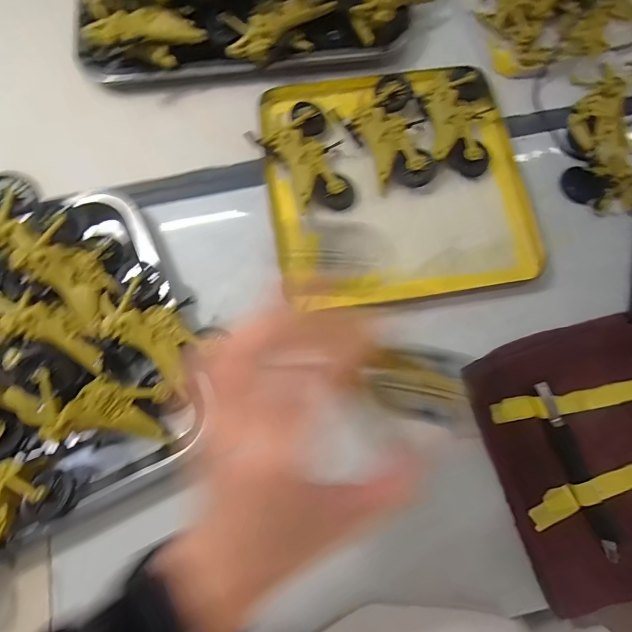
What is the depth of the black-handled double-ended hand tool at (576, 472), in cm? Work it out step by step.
Opposite edges: (536, 383), (619, 560)
Physical size across the line of sight ~ 15.3 cm
Apparent size = sqrt((619 - 536)**2 + (560 - 383)**2) = 195 px
Focal length ~ 370 px
Depth = focal length * physical size / apparent size = 370 * 15.3 / 195 = 29.0 cm
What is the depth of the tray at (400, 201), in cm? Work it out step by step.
Opposite edges: (270, 214), (521, 173)
Physical size across the line of sight ~ 24.1 cm
Apparent size = sqrt((521 - 270)**2 + (214 - 173)**2) = 254 px
Depth = focal length * physical size / apparent size = 370 * 24.1 / 254 = 35.1 cm
